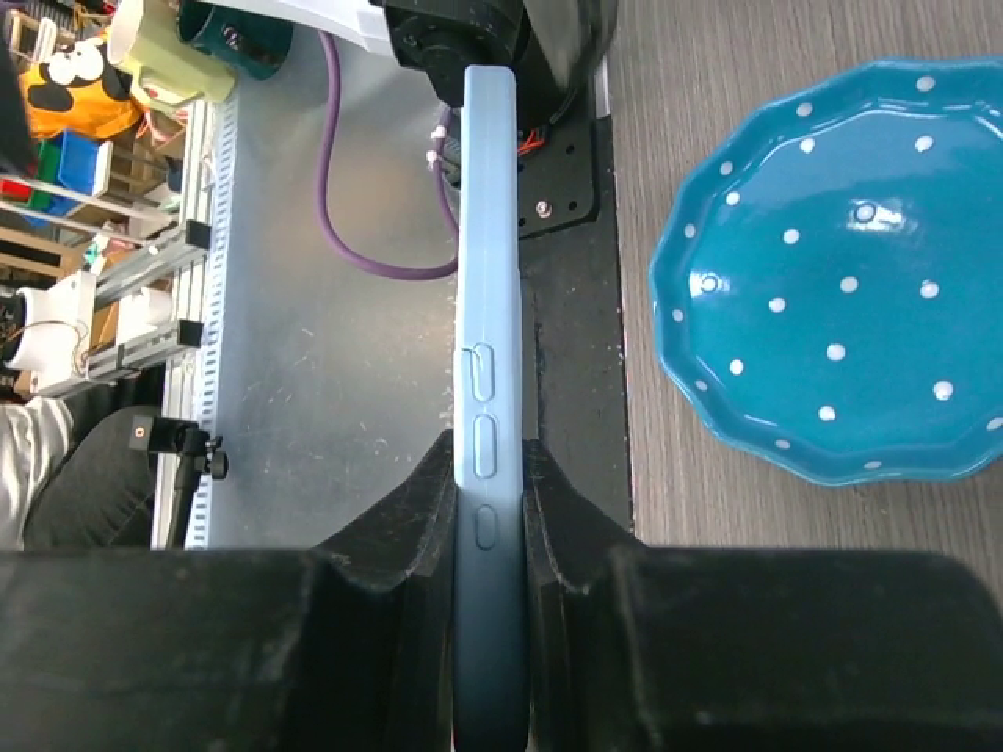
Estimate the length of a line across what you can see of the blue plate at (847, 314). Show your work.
True size ≈ 19.2 cm
Edge pixels: (825, 82), (825, 484)
Size in the image = 484 − 82 = 402 px
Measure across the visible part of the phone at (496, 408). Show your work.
True size ≈ 1.2 cm
Edge pixels: (455, 408), (521, 408)
Size in the image = 521 − 455 = 66 px
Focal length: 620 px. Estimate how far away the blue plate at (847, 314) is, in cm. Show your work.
Distance from the camera = focal length × true size / size in the image = 620 × 19.2 / 402 = 29.6 cm
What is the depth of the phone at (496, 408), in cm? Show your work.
Distance from the camera = focal length × true size / size in the image = 620 × 1.2 / 66 = 11.3 cm
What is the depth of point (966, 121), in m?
0.268
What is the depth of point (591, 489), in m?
0.366
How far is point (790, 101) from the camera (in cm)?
30.3
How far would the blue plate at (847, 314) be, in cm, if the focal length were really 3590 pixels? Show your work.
Distance from the camera = focal length × true size / size in the image = 3590 × 19.2 / 402 = 171.5 cm
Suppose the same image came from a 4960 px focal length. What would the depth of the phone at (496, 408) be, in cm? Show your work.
Distance from the camera = focal length × true size / size in the image = 4960 × 1.2 / 66 = 90.2 cm
